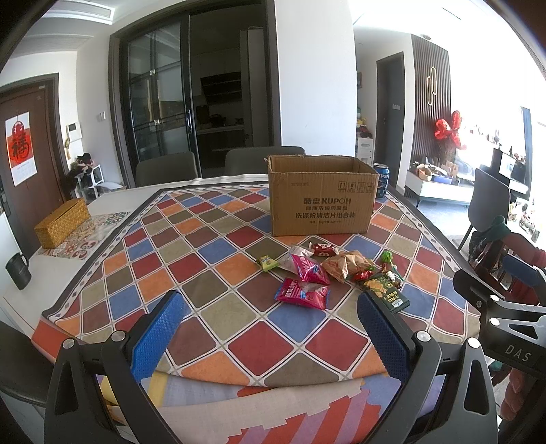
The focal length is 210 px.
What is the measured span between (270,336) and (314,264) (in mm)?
136

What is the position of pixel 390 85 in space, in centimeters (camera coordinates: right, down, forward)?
(193.8, -236.2, 234.9)

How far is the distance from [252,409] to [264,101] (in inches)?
70.82

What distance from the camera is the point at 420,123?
186.9 centimetres

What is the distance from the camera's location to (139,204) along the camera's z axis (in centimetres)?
71.2

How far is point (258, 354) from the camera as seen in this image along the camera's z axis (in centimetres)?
24.3

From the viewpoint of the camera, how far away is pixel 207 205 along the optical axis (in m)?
0.64

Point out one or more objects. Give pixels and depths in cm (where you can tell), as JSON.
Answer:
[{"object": "tan chip bag", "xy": [345, 265], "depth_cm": 33.2}, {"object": "dark mug", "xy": [17, 272]}, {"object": "open cardboard box", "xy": [321, 202], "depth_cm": 42.0}, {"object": "dark green packet", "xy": [387, 294], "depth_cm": 28.5}, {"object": "woven box", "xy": [63, 222]}]

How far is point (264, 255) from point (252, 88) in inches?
63.55

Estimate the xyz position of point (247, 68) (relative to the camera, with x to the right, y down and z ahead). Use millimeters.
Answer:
(-194, -1377, 1366)

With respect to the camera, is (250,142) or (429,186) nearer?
(250,142)

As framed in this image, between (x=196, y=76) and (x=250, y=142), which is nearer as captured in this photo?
(x=250, y=142)

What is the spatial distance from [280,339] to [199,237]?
12.66 inches

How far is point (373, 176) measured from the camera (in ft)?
1.26

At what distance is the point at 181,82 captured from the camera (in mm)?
1312

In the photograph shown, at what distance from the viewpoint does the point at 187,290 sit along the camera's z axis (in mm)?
343

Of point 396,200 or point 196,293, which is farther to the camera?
point 396,200

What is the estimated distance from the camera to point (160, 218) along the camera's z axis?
0.59 m
